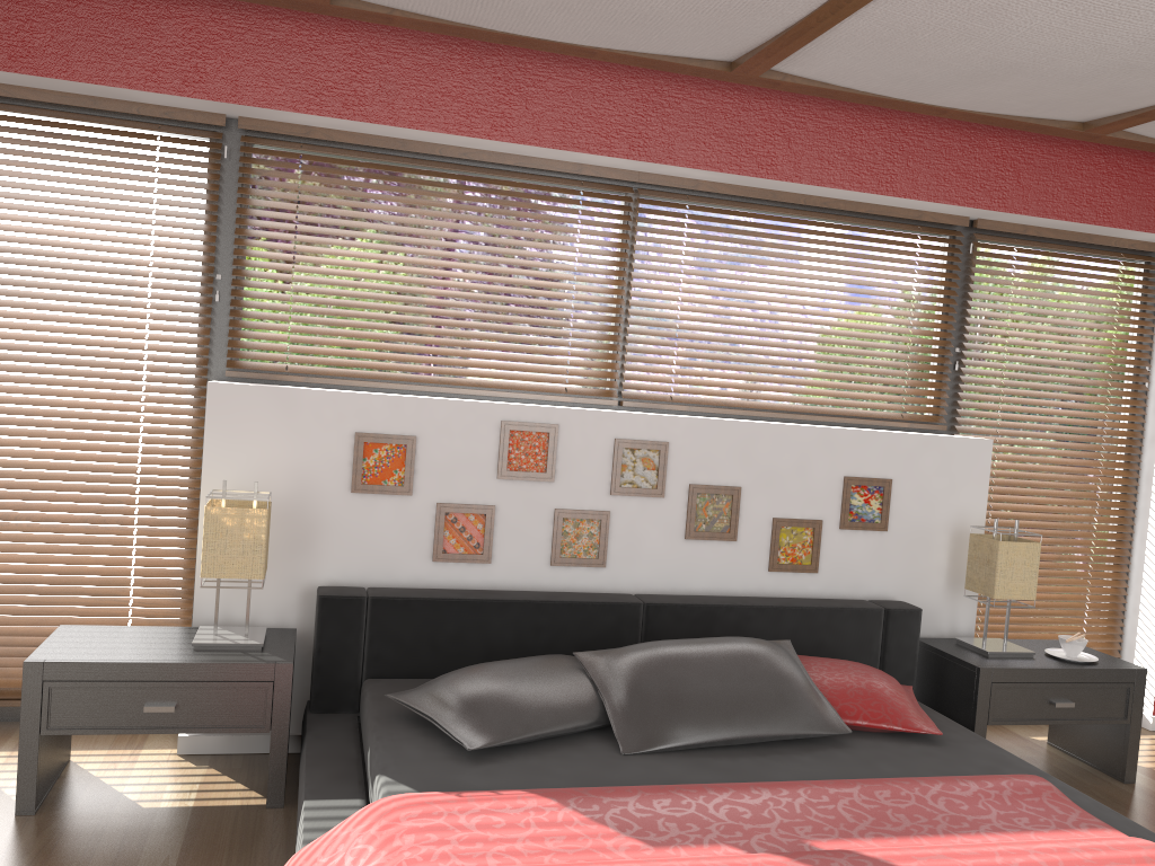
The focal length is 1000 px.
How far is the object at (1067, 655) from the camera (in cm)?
369.5
